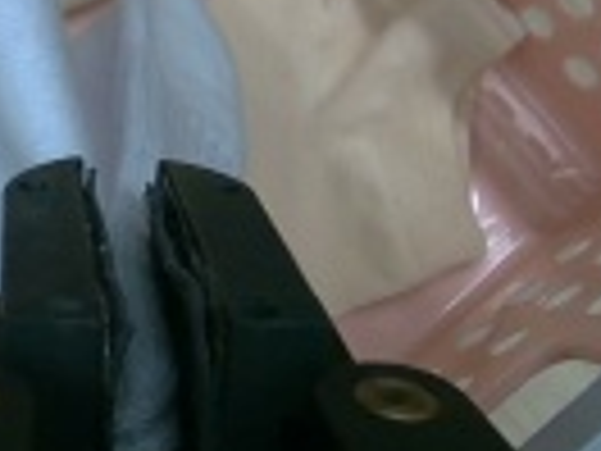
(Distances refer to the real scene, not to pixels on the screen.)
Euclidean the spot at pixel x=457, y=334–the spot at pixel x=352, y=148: 0.05 m
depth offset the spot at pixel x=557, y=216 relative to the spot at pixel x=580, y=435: 0.08 m
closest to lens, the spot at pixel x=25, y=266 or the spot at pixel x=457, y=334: The spot at pixel x=25, y=266
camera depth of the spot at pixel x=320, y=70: 0.25 m
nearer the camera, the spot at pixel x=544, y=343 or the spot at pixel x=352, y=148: The spot at pixel x=544, y=343
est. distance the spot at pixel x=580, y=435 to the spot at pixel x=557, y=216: 0.09 m
